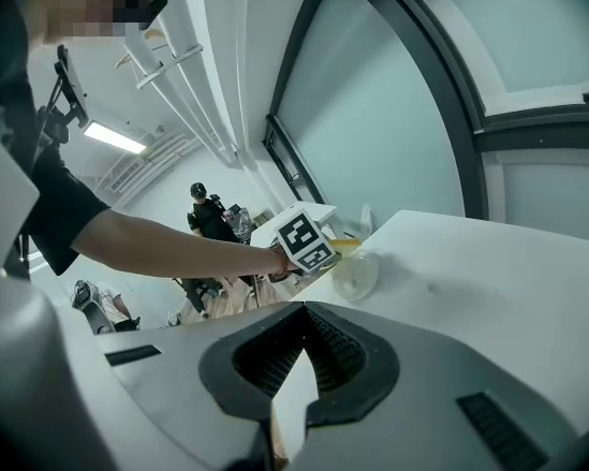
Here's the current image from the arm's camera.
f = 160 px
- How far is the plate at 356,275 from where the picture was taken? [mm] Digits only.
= 388
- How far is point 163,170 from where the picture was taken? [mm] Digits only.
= 2872
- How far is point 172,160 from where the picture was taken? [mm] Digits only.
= 2812
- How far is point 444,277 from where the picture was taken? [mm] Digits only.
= 238
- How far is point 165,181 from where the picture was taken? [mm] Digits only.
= 3065
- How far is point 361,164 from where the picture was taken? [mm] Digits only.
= 994
